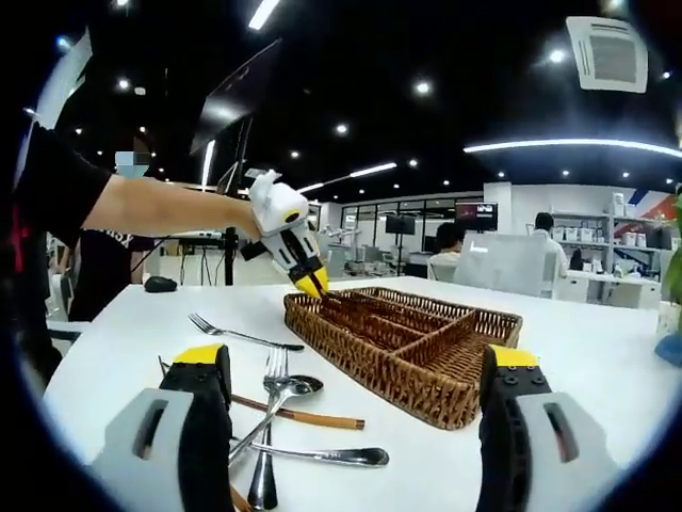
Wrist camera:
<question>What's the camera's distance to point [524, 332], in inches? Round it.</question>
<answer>13 inches.</answer>
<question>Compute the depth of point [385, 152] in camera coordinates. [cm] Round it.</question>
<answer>433 centimetres.</answer>
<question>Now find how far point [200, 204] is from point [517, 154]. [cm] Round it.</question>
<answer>473 centimetres.</answer>
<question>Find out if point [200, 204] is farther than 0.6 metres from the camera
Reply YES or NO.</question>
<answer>NO.</answer>
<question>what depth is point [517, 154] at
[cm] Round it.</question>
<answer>317 centimetres.</answer>
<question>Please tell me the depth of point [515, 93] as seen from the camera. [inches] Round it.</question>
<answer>67 inches.</answer>
